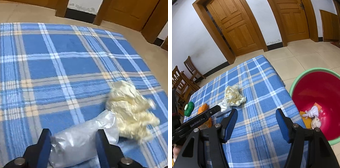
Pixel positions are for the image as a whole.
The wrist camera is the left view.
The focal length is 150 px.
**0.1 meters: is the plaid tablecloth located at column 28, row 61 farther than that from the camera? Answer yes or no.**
Yes.

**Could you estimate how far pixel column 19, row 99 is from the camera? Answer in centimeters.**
About 14.9 centimeters.

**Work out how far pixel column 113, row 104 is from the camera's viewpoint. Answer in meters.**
About 0.155 meters.

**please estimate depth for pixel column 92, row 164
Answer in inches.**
About 5.1 inches.

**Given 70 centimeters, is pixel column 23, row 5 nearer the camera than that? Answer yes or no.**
No.

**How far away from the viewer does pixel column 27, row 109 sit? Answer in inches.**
About 5.7 inches.

